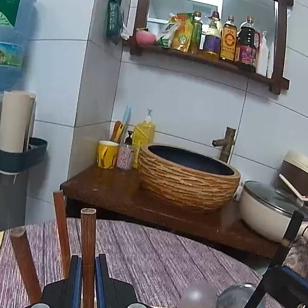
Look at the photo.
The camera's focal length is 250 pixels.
The range from the camera to the point at (212, 50) is 97.3 cm.
The distance from the chopstick at pixel (88, 247) to the point at (212, 50) is 103.5 cm.
The z-distance from the camera to the point at (66, 33) is 72.4 cm.
Between the point at (217, 192) and the chopstick at pixel (88, 247), the one closer to the camera is the chopstick at pixel (88, 247).
Along the camera's viewing axis, the point at (204, 83) is 108.8 cm out.
